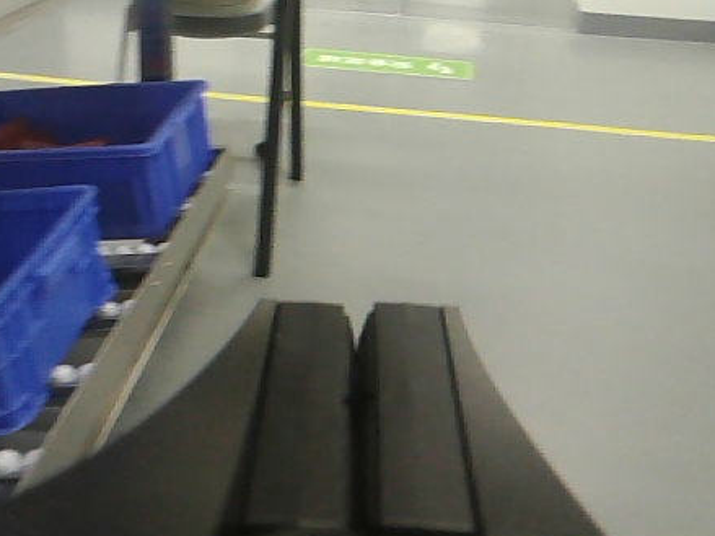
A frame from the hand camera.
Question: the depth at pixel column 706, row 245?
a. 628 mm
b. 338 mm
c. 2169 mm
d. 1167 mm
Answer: c

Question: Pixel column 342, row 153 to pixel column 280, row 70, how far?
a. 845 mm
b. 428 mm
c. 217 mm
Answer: a

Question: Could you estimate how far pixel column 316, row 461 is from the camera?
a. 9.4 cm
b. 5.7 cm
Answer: a

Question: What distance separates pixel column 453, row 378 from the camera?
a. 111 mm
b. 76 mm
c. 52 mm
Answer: a

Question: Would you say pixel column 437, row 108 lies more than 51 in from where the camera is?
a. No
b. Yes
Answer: b

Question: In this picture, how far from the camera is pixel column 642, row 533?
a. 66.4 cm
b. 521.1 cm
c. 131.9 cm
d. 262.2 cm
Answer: c

